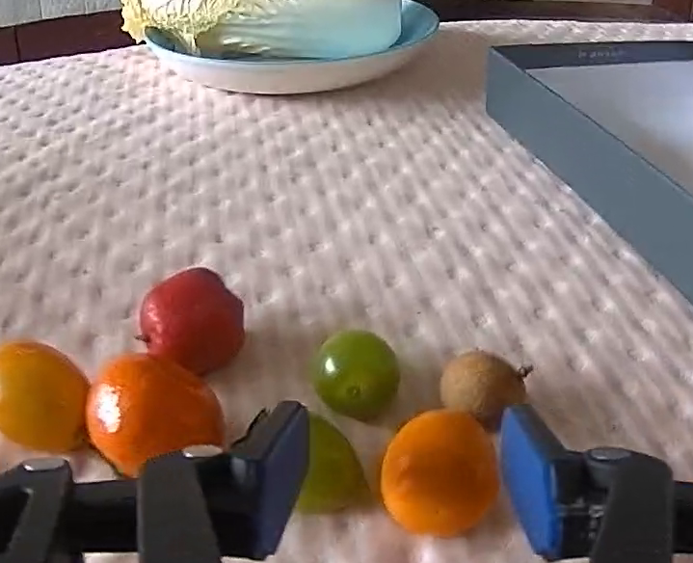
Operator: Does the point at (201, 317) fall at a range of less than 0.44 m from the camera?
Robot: Yes.
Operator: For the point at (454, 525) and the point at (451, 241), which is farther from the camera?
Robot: The point at (451, 241).
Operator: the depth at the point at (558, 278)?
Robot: 0.280 m.
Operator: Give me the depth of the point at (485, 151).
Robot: 0.371 m.
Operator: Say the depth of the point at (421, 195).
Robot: 0.334 m.
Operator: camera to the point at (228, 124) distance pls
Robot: 0.400 m.
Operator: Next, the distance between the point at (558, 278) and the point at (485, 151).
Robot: 0.114 m.
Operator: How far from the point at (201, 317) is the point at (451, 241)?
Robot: 0.122 m.
